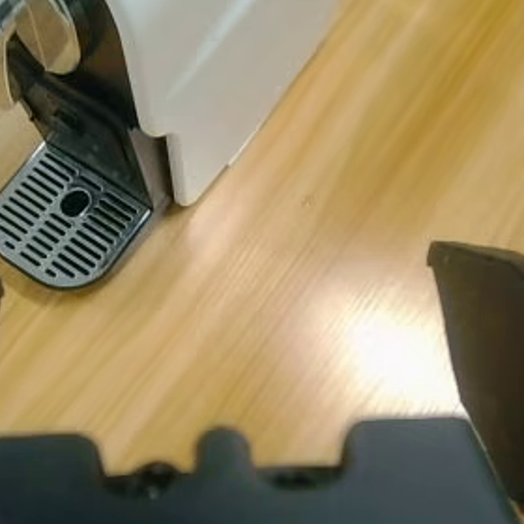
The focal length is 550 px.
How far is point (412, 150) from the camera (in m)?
0.378
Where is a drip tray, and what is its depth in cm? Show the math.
Pixel: (60, 223)
Edge pixels: (5, 187), (117, 259)
Apparent size = √((117 - 5)² + (259 - 187)²) = 133 px
Actual size ≈ 8.3 cm
Depth = focal length × actual size / apparent size = 550 × 8.3 / 133 = 34.3 cm
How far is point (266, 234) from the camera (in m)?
0.363
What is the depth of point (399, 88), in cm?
38.9
